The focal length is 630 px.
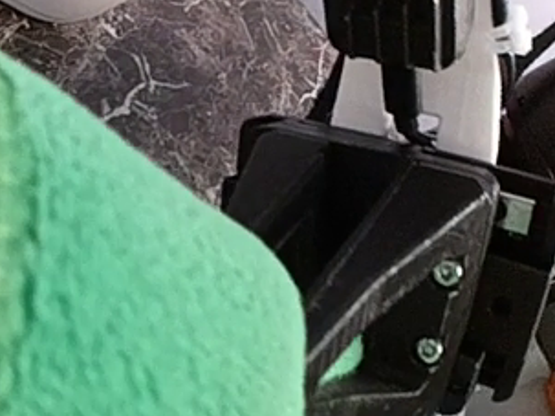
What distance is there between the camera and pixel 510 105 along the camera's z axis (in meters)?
0.222

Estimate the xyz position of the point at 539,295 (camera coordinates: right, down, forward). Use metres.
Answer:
(0.072, 0.022, 0.160)

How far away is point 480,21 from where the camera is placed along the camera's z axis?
15.6 centimetres

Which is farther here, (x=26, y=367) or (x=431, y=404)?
(x=431, y=404)

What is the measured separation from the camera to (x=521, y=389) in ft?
2.740

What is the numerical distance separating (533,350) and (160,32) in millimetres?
804

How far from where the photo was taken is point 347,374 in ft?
0.480

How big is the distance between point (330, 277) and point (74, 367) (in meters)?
0.083

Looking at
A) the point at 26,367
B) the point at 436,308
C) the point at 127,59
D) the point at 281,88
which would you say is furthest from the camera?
the point at 281,88

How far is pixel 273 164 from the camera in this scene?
157 millimetres

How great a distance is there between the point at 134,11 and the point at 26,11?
4.75 inches

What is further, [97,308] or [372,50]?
[372,50]

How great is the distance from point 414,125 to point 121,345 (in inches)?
5.48

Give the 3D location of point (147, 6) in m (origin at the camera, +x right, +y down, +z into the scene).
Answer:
(-0.100, -0.162, 0.479)

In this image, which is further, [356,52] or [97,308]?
[356,52]

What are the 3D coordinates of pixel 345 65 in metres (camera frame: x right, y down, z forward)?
(0.021, -0.042, 0.184)

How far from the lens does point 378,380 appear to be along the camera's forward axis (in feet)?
0.495

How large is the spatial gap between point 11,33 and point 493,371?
320mm

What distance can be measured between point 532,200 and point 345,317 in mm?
74

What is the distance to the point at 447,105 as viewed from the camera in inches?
6.74

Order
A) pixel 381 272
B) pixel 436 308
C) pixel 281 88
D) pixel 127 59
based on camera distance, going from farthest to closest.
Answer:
1. pixel 281 88
2. pixel 127 59
3. pixel 436 308
4. pixel 381 272

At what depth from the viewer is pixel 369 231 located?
0.437ft

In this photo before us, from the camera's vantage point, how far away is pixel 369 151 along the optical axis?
15.8 cm
